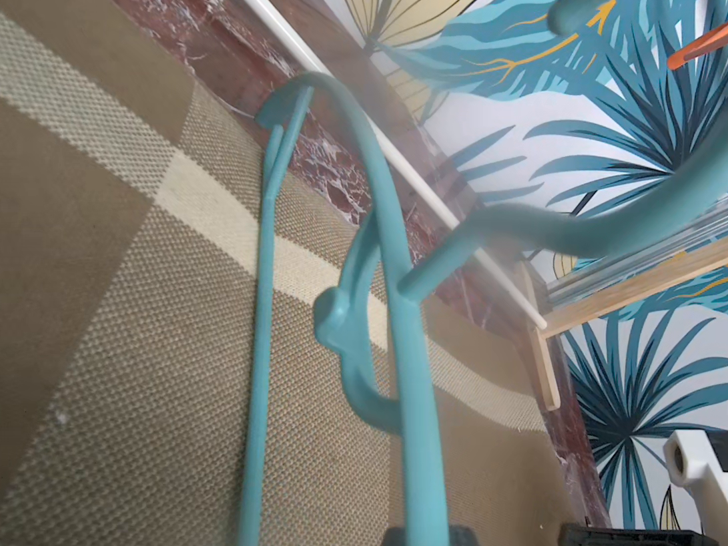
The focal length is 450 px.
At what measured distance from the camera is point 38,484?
121 millimetres

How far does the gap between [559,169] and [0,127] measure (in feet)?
2.109

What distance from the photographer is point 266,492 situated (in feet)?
0.541

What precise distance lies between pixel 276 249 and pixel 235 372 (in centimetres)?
6.5

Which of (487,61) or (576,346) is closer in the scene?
(487,61)

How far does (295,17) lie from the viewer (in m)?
0.416

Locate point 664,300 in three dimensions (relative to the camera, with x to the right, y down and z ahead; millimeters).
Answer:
(507, 42, 688)

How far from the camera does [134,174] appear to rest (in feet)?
0.597

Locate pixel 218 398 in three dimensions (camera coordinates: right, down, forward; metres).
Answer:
(-0.050, 0.042, 0.168)

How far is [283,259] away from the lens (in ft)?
0.737

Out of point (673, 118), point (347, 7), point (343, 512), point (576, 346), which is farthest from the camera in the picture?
point (576, 346)

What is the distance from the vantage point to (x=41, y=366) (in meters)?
0.133

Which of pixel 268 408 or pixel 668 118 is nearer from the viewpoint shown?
pixel 268 408

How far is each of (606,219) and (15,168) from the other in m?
0.165

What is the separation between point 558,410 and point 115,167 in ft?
1.811

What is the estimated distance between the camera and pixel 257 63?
1.100ft

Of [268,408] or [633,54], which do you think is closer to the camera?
[268,408]

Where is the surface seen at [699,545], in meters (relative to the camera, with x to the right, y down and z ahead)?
(0.198, 0.150, 0.233)

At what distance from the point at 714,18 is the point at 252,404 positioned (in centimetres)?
64.6

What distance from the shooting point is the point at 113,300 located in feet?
0.510

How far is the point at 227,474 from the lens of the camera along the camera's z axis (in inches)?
6.21

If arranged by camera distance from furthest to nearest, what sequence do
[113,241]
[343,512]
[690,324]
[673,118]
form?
[690,324] > [673,118] > [343,512] > [113,241]

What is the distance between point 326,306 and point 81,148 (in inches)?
4.29
